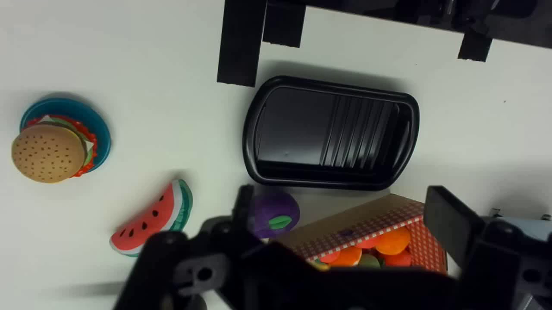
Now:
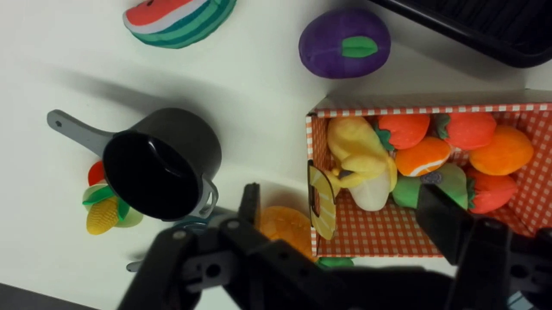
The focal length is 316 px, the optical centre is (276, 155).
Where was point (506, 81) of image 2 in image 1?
[378, 193]
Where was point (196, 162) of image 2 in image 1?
out of view
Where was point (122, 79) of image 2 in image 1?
[114, 278]
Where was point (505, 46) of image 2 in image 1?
[366, 183]
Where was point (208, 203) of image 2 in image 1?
out of view
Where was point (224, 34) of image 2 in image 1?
[186, 226]
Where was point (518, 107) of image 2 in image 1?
[382, 232]
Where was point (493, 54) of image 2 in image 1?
[361, 189]
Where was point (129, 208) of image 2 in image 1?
out of view
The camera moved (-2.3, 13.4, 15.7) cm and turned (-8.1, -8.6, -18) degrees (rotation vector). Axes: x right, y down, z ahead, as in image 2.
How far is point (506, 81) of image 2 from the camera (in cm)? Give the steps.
Match in image 1: (378, 193)
Lens distortion: small
With the camera's turn undone = (378, 193) rotated by (8.1, 8.6, 18) degrees = (420, 188)
Disparity in y = 188 - 81 = 107 px
Pixels from centre = 188 - 155 = 33 px
Depth = (focal length * move down - pixels from centre * move ahead) / disparity = (316 * 13.4 - 33 * 15.7) / 107 = (4234.4 - 518.1) / 107 = 3716.3 / 107 = 34.7 cm
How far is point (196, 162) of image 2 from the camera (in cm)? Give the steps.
Match in image 1: out of view, so can't triangulate
Depth ~ 33.0 cm
